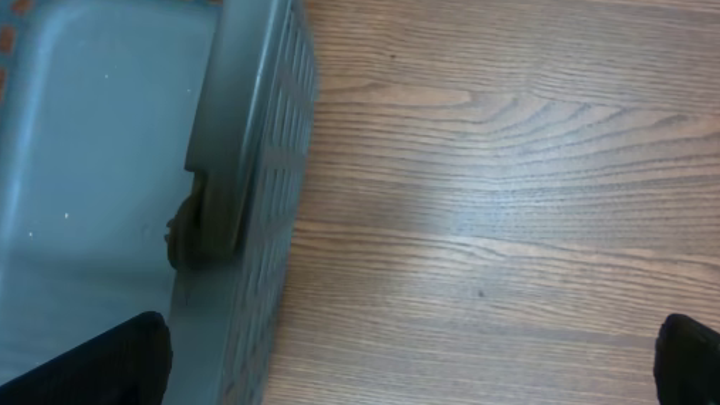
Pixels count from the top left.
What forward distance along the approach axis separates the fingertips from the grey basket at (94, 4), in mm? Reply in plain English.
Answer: Depth-wise, along the approach, the grey basket at (94, 4) lies in front of the fingers by 338 millimeters.
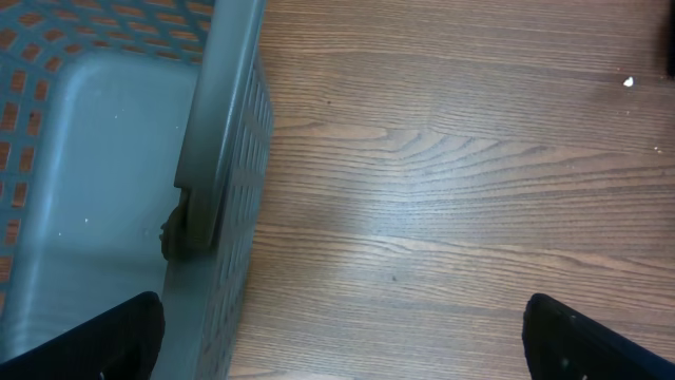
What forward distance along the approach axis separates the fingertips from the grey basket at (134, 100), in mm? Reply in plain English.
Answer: Depth-wise, along the approach, the grey basket at (134, 100) lies in front of the fingers by 322 millimeters.
